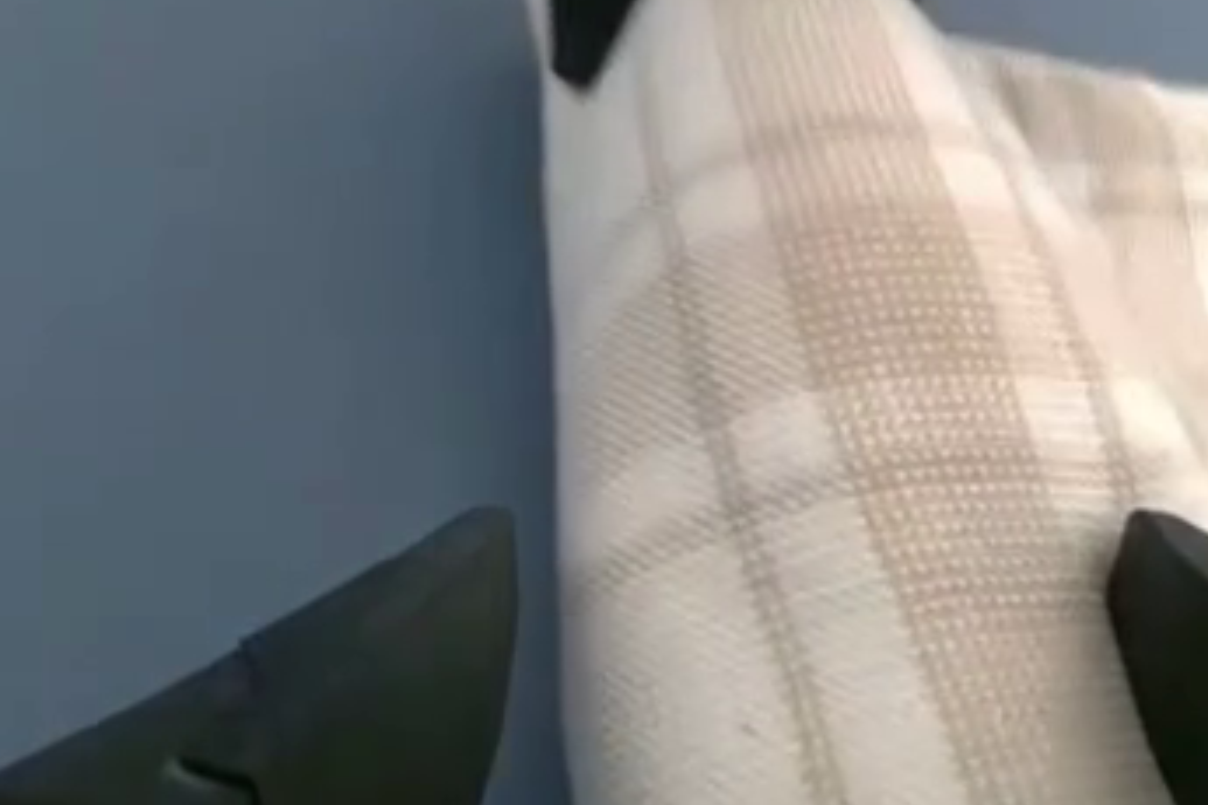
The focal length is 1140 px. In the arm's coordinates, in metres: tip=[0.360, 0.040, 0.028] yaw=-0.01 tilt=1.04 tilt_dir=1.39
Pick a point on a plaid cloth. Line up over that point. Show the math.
Plaid cloth: pixel (989, 295)
Going straight down, the gripper lands at: (825, 550)
Offset right in the image ≈ 0.016 m
Offset up in the image ≈ 0.026 m
Image right, in the arm's axes = (cos(yaw), sin(yaw)) = (cos(-0.01), sin(-0.01)) = (1.000, -0.010)
Image up, in the arm's axes = (-sin(yaw), cos(yaw)) = (0.010, 1.000)
Move = offset right × image right + offset up × image up = 0.016 × (1.000, -0.010) + 0.026 × (0.010, 1.000) = (0.016, 0.026) m
Goal = tip + move = (0.360, 0.040) + (0.016, 0.026) = (0.376, 0.066) m
Length of the move = √(0.016² + 0.026²) = 0.031 m
Lined up already (within 0.02 m)? 0.031 ≥ 0.02, so no
